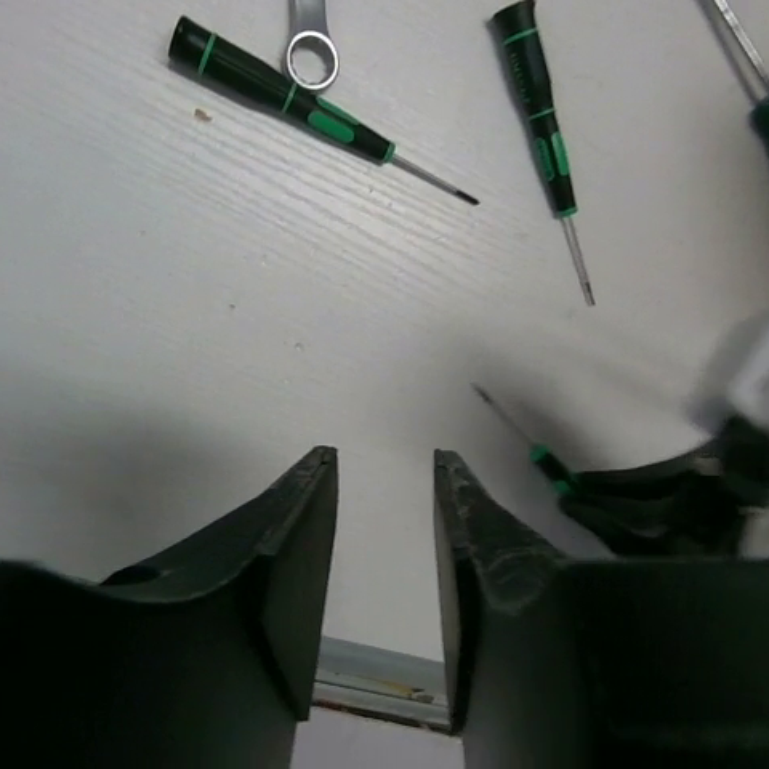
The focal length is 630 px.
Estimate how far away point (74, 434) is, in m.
0.266
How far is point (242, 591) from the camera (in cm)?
7.0
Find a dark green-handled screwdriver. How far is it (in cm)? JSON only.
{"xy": [199, 48], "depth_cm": 24.0}
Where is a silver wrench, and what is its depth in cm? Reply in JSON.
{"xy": [310, 28], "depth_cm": 26.3}
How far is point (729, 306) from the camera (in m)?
0.363
